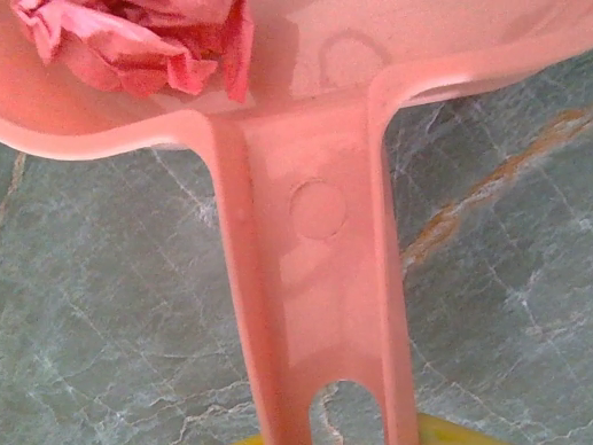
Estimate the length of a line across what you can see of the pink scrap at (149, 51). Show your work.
Actual size ≈ 4.3 cm
Edges: (37, 51), (250, 51)
Size in the image = 250 − 37 = 213 px
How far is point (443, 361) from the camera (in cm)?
11.3
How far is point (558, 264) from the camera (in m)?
0.102
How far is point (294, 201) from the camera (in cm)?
7.7
